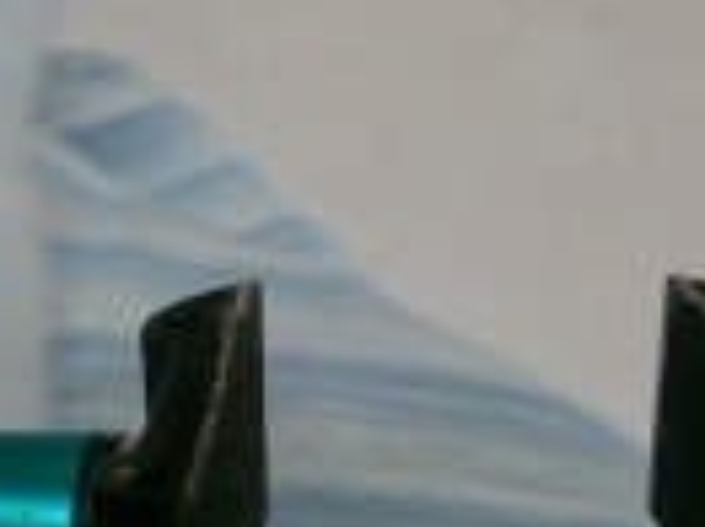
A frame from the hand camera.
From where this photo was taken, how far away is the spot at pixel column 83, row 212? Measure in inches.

9.1

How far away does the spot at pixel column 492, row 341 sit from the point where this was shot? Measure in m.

0.205

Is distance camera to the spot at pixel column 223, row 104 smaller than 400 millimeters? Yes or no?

yes

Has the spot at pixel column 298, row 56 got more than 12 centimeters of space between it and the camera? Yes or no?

yes

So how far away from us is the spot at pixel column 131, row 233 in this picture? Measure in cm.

22.7

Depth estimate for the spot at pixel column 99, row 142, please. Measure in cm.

24.6

